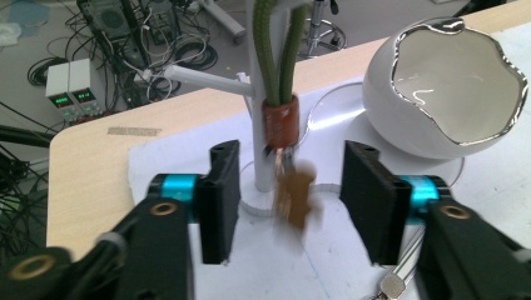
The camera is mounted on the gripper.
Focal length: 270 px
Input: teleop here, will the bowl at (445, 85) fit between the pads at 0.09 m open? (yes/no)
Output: No.
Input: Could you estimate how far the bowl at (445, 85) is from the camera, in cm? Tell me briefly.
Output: Looking through the camera, the bowl at (445, 85) is about 28.9 cm away.
